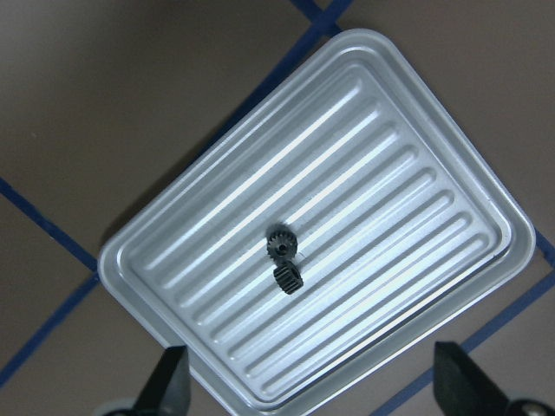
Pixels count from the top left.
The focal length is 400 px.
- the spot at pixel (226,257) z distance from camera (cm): 29.6
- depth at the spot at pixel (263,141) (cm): 27.3
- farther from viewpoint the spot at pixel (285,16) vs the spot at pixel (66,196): spot at pixel (66,196)
